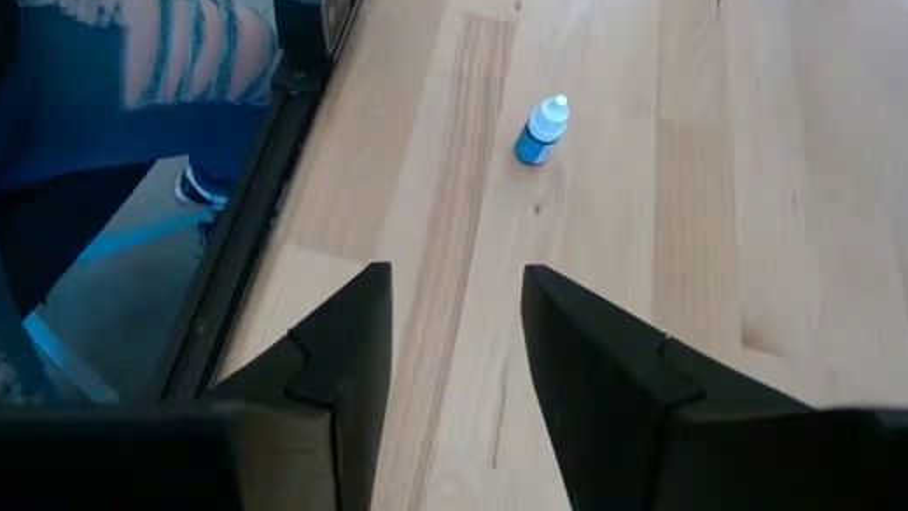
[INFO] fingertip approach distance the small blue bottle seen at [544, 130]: 18.3 cm
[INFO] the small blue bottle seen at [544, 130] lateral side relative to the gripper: right
